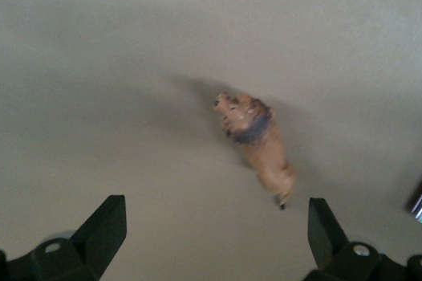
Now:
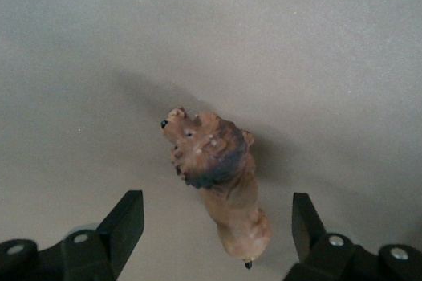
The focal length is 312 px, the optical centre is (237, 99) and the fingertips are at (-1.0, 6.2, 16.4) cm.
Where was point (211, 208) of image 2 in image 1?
[250, 157]
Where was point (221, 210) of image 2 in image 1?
[258, 158]
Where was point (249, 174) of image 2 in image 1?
[275, 133]
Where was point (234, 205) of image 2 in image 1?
[267, 155]
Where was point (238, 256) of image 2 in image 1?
[274, 192]
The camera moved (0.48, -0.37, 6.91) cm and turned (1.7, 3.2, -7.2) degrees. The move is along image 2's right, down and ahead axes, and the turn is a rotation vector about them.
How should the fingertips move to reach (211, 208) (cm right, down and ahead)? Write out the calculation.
Match in image 1: (250, 157)
Lens distortion: small
With the camera's turn undone = (250, 157) rotated by (-1.7, -3.2, 7.2) degrees = (225, 167)
Shift in y = 167 − 208 = -41 px
Pixels from centre = 167 − 99 = 68 px
Depth = (focal length × move down − pixels from centre × move ahead) ÷ shift = (312 × (-0.37) − 68 × 6.91) ÷ (-41) = (-115.44 − 469.88) ÷ (-41) = -585.32 ÷ (-41) = 14.3 cm
Right of the camera = (x − centre x) × depth ÷ focal length = (211 − 237) × 14.3 ÷ 312 = -1.2 cm
Down from the camera = (y − centre y) × depth ÷ focal length = (208 − 99) × 14.3 ÷ 312 = 5.0 cm
Offset = (right, down, depth) − fingertips = (-1.2, 5.0, 14.3) − (-1.0, 6.2, 16.4) = (-0.2, -1.2, -2.1) cm
Would the fingertips close on that exact spot? maybe
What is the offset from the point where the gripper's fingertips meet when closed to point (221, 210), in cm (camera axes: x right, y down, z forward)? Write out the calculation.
Match in image 1: (258, 158)
Lens distortion: small
With the camera's turn undone = (258, 158) rotated by (-1.7, -3.2, 7.2) degrees = (232, 169)
Shift in y = 169 − 210 = -41 px
Pixels from centre = 169 − 99 = 70 px
Depth = (focal length × move down − pixels from centre × move ahead) ÷ shift = (312 × (-0.37) − 70 × 6.91) ÷ (-41) = (-115.44 − 483.7) ÷ (-41) = -599.14 ÷ (-41) = 14.6 cm
Right of the camera = (x − centre x) × depth ÷ focal length = (221 − 237) × 14.6 ÷ 312 = -0.7 cm
Down from the camera = (y − centre y) × depth ÷ focal length = (210 − 99) × 14.6 ÷ 312 = 5.2 cm
Offset = (right, down, depth) − fingertips = (-0.7, 5.2, 14.6) − (-1.0, 6.2, 16.4) = (0.3, -1.0, -1.8) cm
Would the fingertips close on that exact spot? maybe
